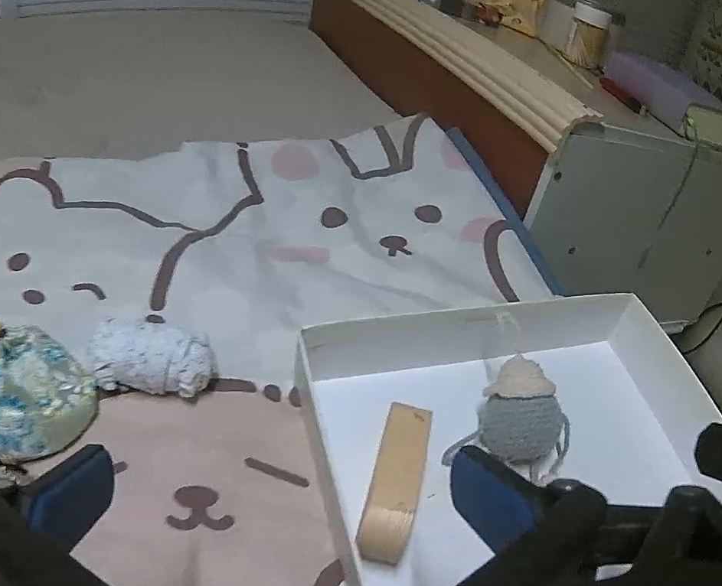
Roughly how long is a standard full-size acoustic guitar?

About one metre

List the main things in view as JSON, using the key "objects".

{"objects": ["white box", "wooden block", "grey crochet doll", "floral pouch", "white crumpled bundle", "cartoon blanket", "gripper jaws"]}

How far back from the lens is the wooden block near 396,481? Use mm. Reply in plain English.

The range from the camera to the wooden block near 396,481 is 271 millimeters.

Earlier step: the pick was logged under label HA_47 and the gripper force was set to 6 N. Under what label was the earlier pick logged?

The earlier pick was logged under the label HA_47.

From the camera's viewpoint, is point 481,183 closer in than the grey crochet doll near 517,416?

Nope.

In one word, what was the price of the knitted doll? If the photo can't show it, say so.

Unknown

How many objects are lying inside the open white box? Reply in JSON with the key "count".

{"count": 2}

